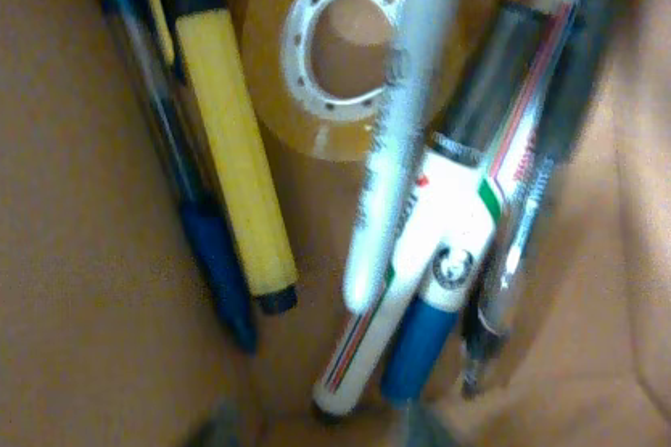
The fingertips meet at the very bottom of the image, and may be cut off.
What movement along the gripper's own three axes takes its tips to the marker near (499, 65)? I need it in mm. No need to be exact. right: 42 millimetres, then up: 56 millimetres, then forward: 60 millimetres
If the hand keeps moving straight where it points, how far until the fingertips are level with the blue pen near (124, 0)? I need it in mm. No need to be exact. 77 millimetres
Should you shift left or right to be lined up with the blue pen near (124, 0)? left
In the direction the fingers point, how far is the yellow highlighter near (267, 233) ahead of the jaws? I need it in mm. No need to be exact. 59 millimetres
